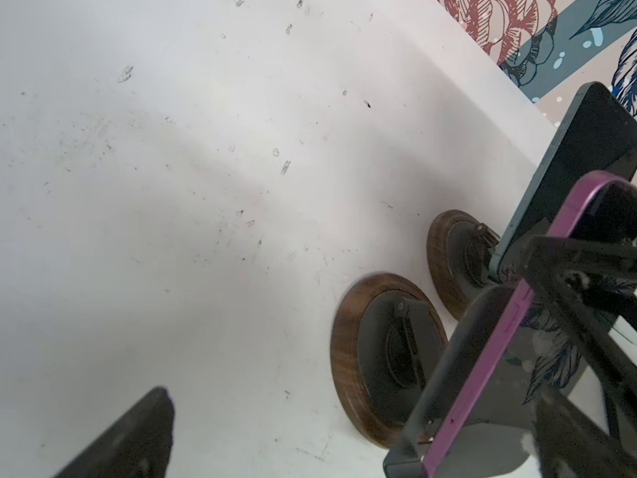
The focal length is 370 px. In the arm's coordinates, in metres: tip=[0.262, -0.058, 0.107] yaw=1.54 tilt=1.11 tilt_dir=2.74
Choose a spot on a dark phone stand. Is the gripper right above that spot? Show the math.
Dark phone stand: pixel (387, 354)
Spot straight below the gripper: (211, 412)
Offset right in the picture ≈ 0.094 m
Offset up in the picture ≈ 0.028 m
Picture right, in the arm's axes = (cos(yaw), sin(yaw)) = (cos(1.54), sin(1.54)) = (0.031, 1.000)
Picture up, in the arm's axes = (-sin(yaw), cos(yaw)) = (-1.000, 0.031)
Move = offset right × picture right + offset up × picture up = 0.094 × (0.031, 1.000) + 0.028 × (-1.000, 0.031) = (-0.025, 0.095) m
Target = tip + move = (0.262, -0.058) + (-0.025, 0.095) = (0.237, 0.037) m
Distance to move = √((-0.025)² + 0.095²) = 0.098 m
Lined up (within 0.02 m)? 0.098 ≥ 0.02, so no
